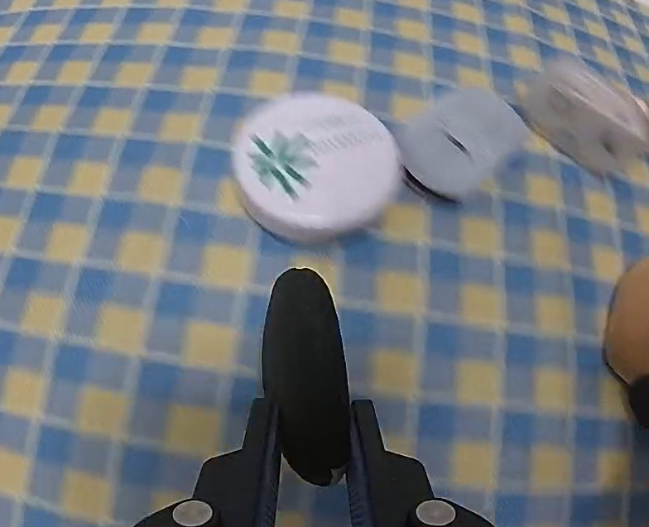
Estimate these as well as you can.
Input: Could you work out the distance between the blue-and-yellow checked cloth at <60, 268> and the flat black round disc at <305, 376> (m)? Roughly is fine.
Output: Roughly 0.10 meters
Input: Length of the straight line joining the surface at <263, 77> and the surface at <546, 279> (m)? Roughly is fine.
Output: Roughly 0.14 meters
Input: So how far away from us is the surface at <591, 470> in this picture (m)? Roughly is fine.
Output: Roughly 0.15 meters
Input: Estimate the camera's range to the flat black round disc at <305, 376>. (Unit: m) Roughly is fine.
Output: Roughly 0.11 meters
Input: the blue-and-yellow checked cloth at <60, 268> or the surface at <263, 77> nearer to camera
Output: The blue-and-yellow checked cloth at <60, 268>
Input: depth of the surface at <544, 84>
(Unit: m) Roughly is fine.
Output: Roughly 0.20 meters
